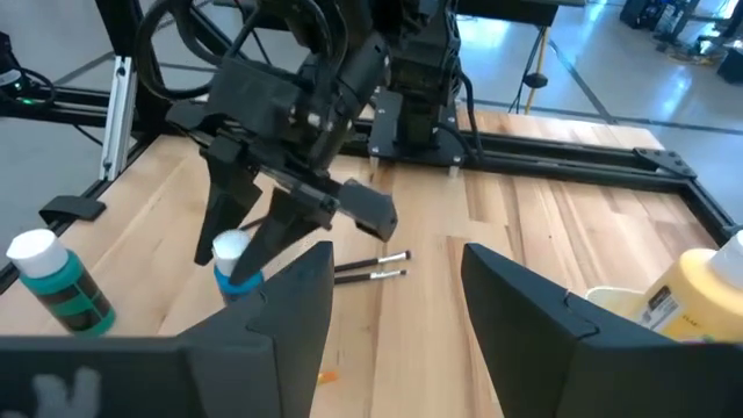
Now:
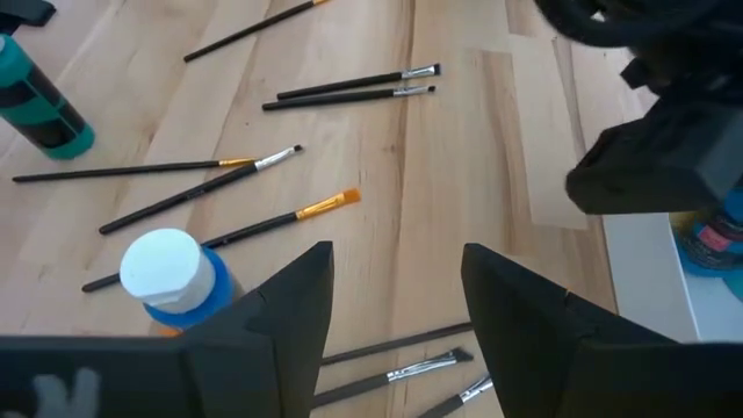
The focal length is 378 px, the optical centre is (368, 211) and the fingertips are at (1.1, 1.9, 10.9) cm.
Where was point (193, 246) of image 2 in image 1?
out of view
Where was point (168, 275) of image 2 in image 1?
out of view
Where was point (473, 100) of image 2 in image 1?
[438, 281]
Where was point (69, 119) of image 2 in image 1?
[99, 306]
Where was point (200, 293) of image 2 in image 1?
out of view
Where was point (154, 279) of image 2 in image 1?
out of view
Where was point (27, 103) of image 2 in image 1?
[70, 300]
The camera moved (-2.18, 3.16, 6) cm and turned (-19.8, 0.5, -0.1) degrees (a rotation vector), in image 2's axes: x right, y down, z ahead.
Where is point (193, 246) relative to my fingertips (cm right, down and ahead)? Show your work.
Match in image 1: out of view, so can't triangulate
Depth ~ 13.7 cm
Right of the camera = (x - centre x) * depth / focal length = (193 - 368) * 13.7 / 378 = -6.3 cm
Down from the camera = (y - centre y) * depth / focal length = (246 - 211) * 13.7 / 378 = 1.3 cm
From the fingertips = (right, down, depth) - fingertips = (-6.3, 1.3, 13.7) - (1.1, 1.9, 10.9) = (-7.4, -0.6, 2.8) cm
Between the fingers? no
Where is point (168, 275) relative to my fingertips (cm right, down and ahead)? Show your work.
Match in image 1: out of view, so can't triangulate
Depth ~ 13.2 cm
Right of the camera = (x - centre x) * depth / focal length = (168 - 368) * 13.2 / 378 = -7.0 cm
Down from the camera = (y - centre y) * depth / focal length = (275 - 211) * 13.2 / 378 = 2.2 cm
From the fingertips = (right, down, depth) - fingertips = (-7.0, 2.2, 13.2) - (1.1, 1.9, 10.9) = (-8.1, 0.3, 2.3) cm
Between the fingers? no
